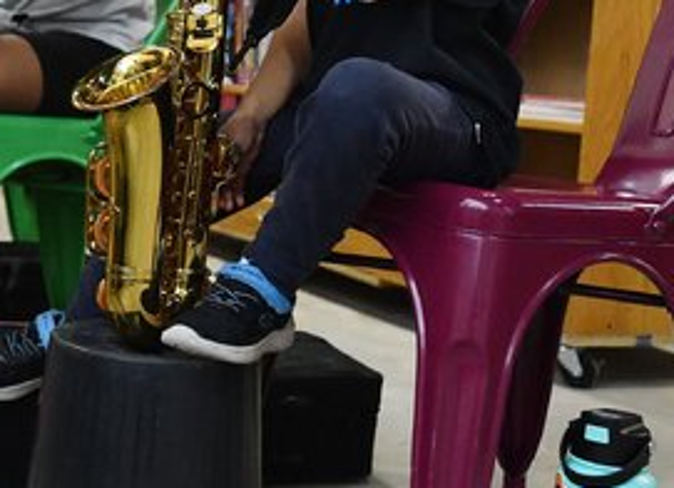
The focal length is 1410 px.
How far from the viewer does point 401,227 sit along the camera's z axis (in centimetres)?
160

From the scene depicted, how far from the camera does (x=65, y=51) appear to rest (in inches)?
88.2

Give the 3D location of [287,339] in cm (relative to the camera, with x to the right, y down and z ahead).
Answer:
(-6, 10, 156)

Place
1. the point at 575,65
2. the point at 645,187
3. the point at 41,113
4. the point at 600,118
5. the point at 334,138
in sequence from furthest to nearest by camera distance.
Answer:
1. the point at 575,65
2. the point at 600,118
3. the point at 41,113
4. the point at 645,187
5. the point at 334,138

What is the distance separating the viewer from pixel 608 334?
2.97 m

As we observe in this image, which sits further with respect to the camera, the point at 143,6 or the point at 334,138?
the point at 143,6

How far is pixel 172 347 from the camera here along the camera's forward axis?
1.50 meters

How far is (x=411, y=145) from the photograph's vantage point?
1531 mm

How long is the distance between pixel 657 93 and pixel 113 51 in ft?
2.95

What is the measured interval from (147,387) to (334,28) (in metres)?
0.55

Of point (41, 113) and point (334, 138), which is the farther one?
point (41, 113)

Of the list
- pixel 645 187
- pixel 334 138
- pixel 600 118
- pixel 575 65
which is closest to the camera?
pixel 334 138

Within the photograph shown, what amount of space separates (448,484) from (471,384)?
10cm

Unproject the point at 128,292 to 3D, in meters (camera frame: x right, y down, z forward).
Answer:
(-0.23, 0.06, 1.58)

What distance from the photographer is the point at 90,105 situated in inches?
62.0

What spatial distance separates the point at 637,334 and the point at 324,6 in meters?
1.45

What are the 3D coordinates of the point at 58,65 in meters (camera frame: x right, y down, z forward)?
(-0.45, -0.28, 2.22)

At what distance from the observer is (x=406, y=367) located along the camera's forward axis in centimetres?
298

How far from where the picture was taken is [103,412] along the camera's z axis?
149cm

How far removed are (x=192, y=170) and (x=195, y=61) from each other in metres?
0.13

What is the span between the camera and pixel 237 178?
1.80 m

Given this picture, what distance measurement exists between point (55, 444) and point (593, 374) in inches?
63.2

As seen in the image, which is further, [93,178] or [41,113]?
[41,113]
